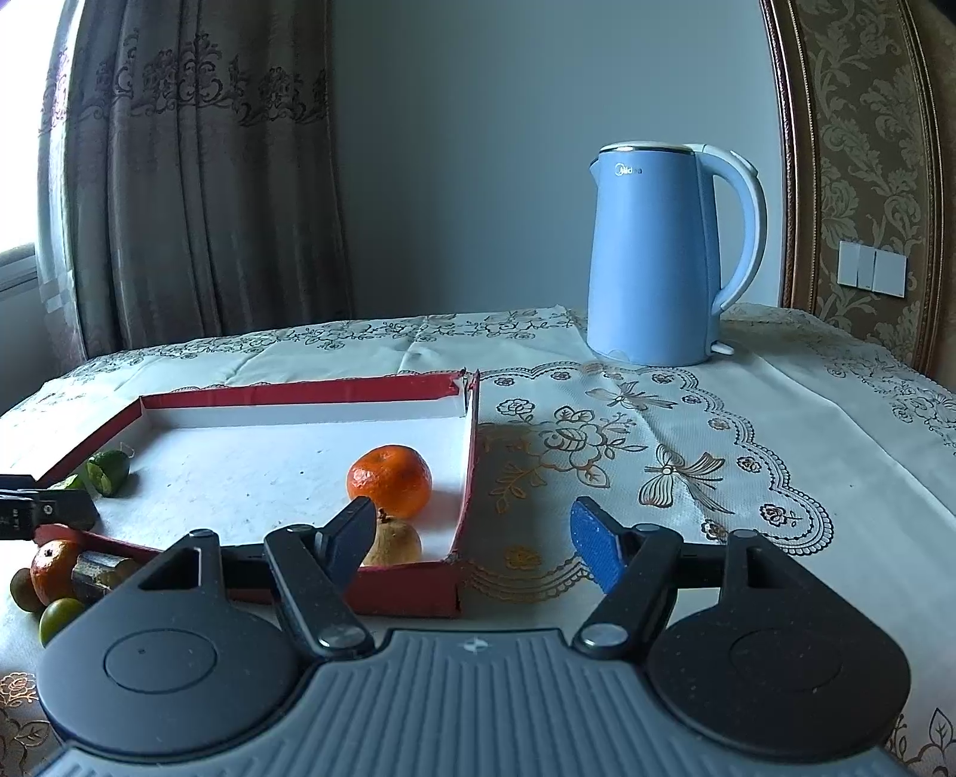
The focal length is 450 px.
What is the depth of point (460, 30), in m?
0.923
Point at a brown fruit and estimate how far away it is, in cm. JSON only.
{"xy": [396, 543], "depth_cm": 18.4}
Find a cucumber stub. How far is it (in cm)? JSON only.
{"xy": [107, 468], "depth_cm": 24.1}
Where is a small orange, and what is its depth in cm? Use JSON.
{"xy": [393, 476], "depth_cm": 22.1}
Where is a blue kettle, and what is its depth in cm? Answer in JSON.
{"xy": [658, 300], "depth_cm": 40.7}
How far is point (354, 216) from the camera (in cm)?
124.8
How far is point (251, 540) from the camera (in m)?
0.216
